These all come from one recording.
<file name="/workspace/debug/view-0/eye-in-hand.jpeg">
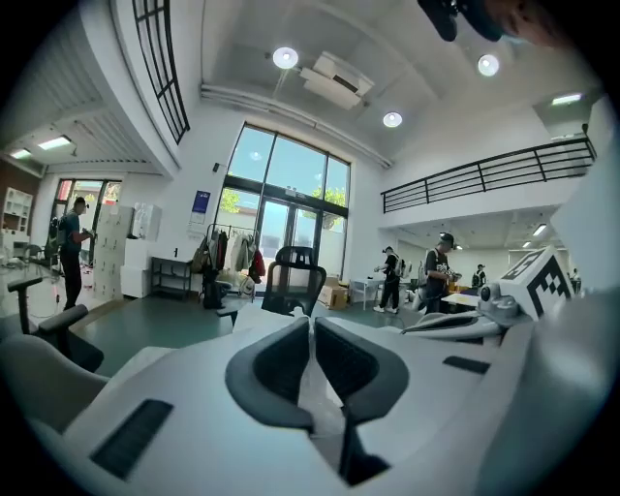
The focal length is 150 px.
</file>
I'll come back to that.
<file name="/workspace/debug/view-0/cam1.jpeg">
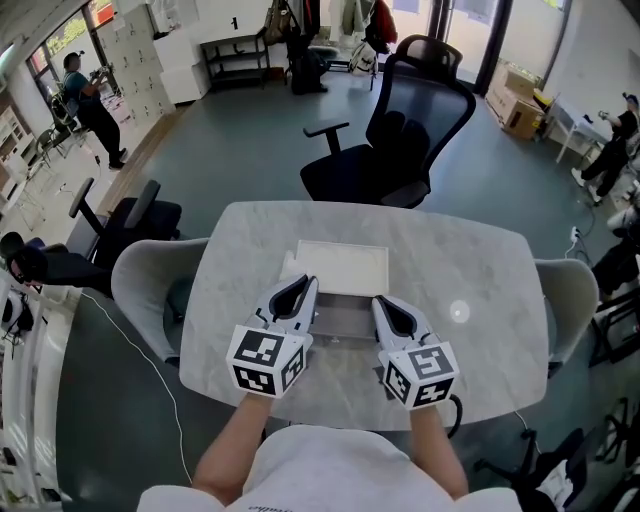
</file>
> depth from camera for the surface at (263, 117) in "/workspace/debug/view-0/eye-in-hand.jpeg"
9.6 feet
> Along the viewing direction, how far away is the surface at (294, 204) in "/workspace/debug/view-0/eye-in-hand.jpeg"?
12.0 feet
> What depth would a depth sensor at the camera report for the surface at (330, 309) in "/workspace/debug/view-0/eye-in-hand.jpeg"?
9.9 feet
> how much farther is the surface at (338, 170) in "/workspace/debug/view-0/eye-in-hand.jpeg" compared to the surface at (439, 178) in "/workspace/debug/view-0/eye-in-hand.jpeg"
4.5 feet
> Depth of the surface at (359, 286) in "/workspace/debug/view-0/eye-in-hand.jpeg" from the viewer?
11.4 feet
